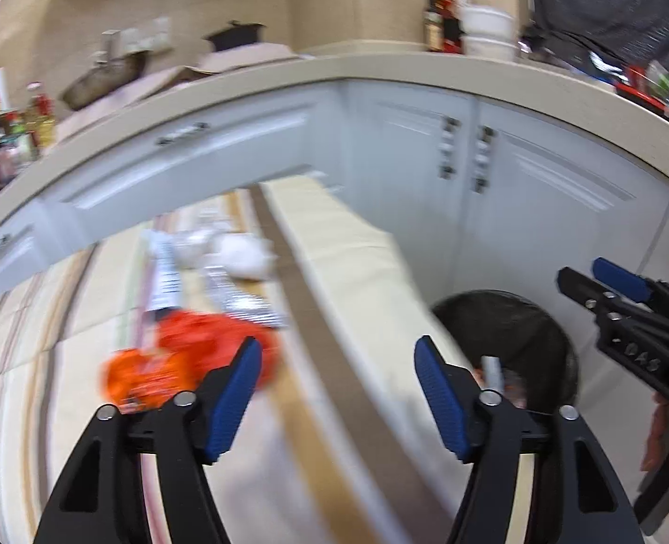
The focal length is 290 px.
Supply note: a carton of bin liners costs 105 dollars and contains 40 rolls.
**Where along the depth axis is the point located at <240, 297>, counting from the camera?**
218mm

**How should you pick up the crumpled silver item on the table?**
Pinch it gently and lift it straight up so that it doesn't tear or slip.

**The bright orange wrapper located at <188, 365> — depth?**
147mm

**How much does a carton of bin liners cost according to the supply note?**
A carton of bin liners costs 105 dollars.

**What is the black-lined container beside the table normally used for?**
Holding trash.

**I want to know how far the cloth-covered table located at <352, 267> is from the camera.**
250mm

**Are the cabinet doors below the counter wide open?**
No, they're closed.

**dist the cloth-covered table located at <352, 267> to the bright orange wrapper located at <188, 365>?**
156mm

